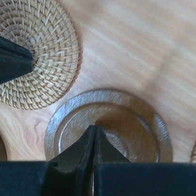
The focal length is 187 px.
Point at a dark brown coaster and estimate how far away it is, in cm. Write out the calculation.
Location: (143, 131)
Edges: (48, 123), (165, 126)
Apparent size = √((165 − 48)² + (126 − 123)²) = 117 px
Actual size ≈ 9.6 cm
Distance = focal length × actual size / apparent size = 187 × 9.6 / 117 = 15.3 cm
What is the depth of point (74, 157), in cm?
8.4
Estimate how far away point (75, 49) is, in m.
0.15
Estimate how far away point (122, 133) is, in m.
0.15
